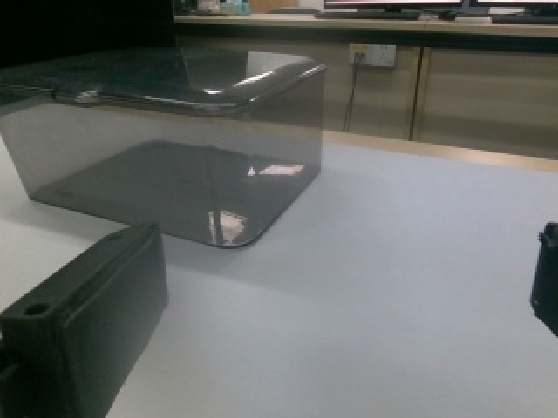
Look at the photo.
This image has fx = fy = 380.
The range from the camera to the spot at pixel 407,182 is 34.2 cm.
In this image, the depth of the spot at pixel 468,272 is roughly 22.9 cm.
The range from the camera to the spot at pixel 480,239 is 25.8 cm.
